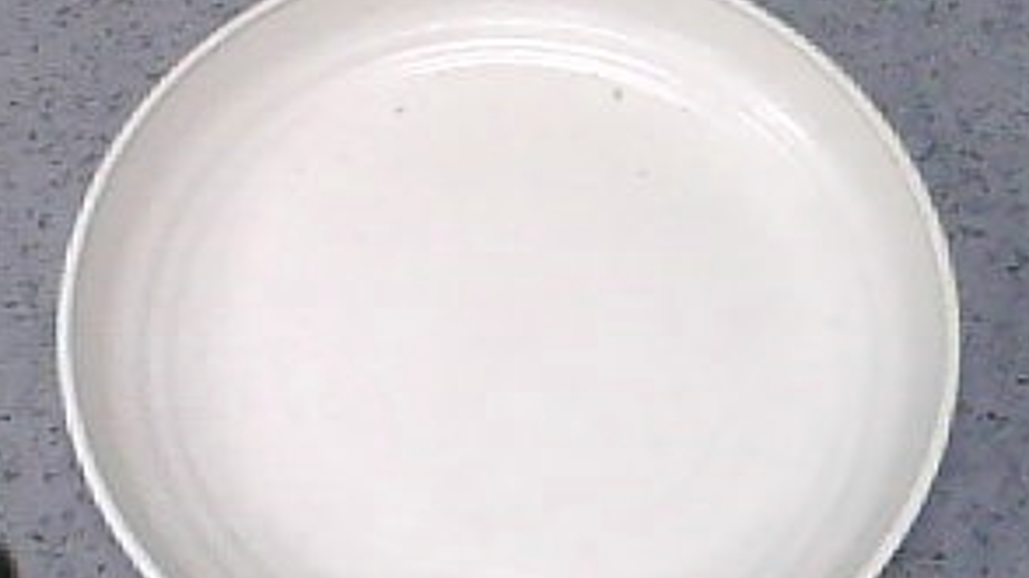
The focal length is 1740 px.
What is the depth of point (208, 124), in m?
0.41
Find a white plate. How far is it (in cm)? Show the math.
Pixel: (509, 296)
Edge pixels: (61, 341), (957, 341)
Span in pixels = 957 − 61 = 896 px
True span ≈ 19.3 cm
Distance = focal length × true span / span in pixels = 1740 × 19.3 / 896 = 37.5 cm
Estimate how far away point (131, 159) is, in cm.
39.8
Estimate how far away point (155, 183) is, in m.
0.40
